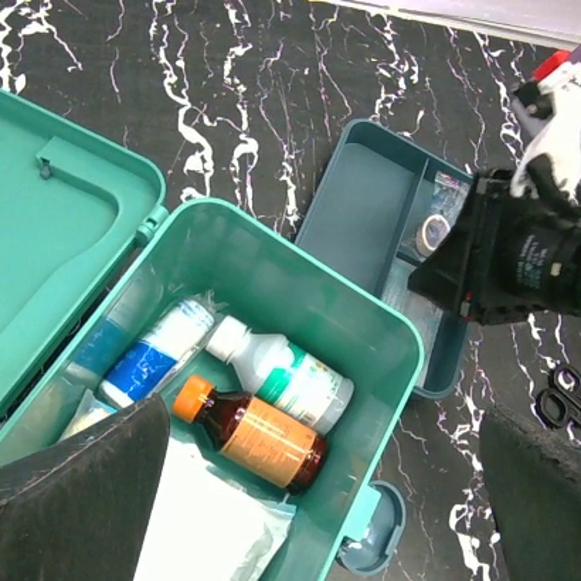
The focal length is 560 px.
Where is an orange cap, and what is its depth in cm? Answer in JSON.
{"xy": [192, 398], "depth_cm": 34.6}
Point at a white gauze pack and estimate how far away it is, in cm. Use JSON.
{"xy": [203, 544], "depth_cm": 29.0}
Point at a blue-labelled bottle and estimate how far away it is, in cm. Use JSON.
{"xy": [153, 362], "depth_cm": 34.7}
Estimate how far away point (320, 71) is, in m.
0.513
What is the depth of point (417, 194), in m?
0.503
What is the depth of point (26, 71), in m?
0.416
